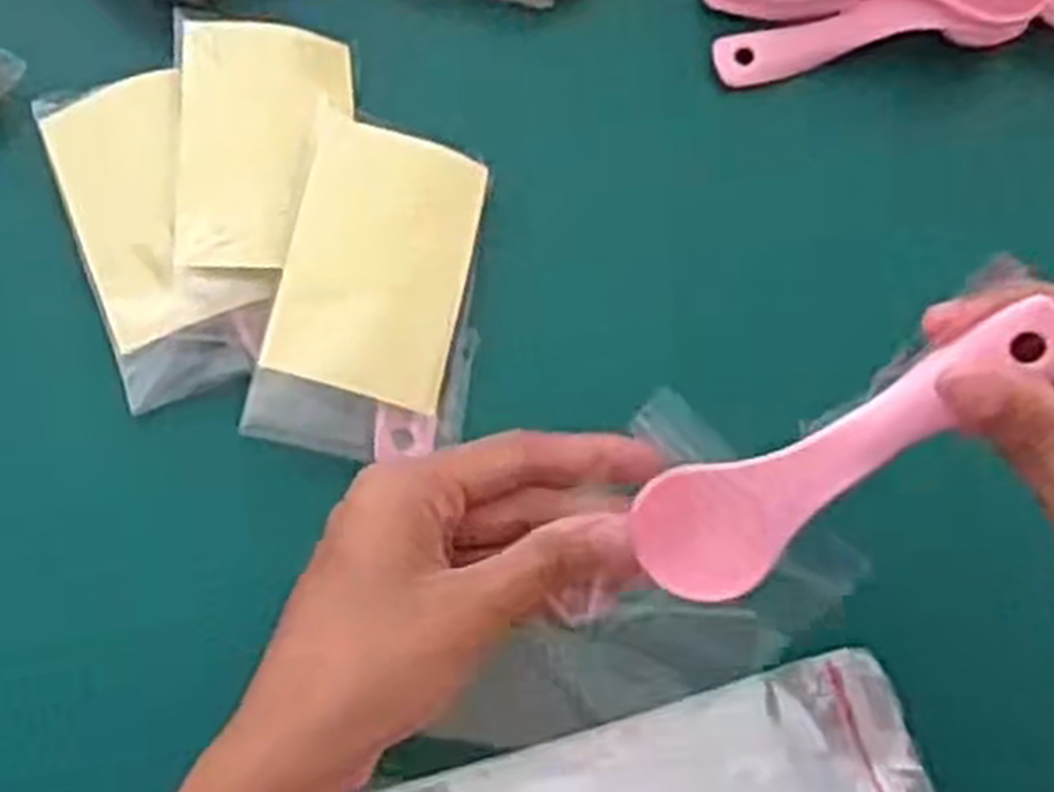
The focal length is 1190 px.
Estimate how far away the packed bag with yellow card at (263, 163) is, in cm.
41.1
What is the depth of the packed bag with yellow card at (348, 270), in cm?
40.1
